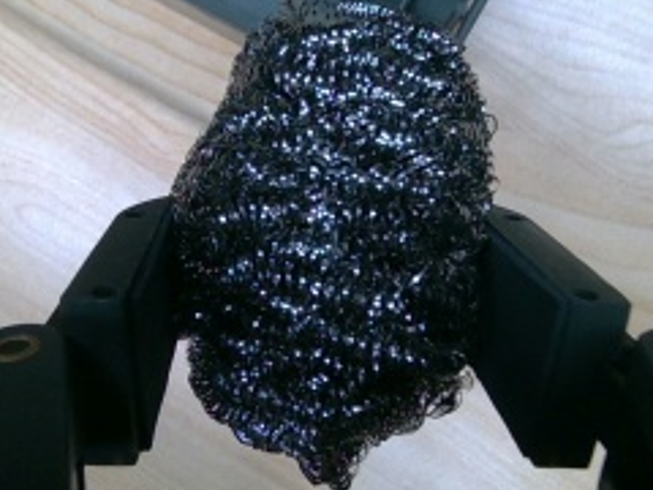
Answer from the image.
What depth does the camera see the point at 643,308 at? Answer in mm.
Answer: 240 mm
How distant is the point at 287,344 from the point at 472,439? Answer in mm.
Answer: 199 mm
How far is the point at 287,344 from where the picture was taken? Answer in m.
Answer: 0.074 m
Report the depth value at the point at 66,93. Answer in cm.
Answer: 24.3 cm
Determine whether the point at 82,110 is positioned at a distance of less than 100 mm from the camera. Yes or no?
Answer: no
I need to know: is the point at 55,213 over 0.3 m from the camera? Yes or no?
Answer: no
